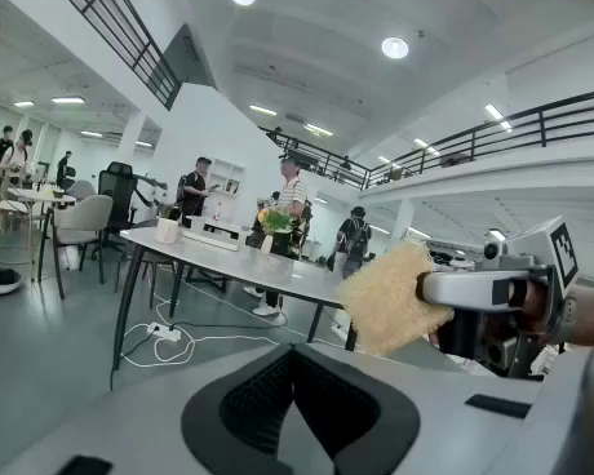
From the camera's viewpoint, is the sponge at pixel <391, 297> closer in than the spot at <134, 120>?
Yes.
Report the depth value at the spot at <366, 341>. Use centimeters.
Approximately 13.7 centimeters.
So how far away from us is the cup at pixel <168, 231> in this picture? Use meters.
Approximately 0.684 meters.
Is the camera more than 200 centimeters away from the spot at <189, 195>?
Yes.
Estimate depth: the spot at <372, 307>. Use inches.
Approximately 5.5 inches.
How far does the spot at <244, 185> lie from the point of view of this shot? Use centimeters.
Approximately 401.7 centimeters.
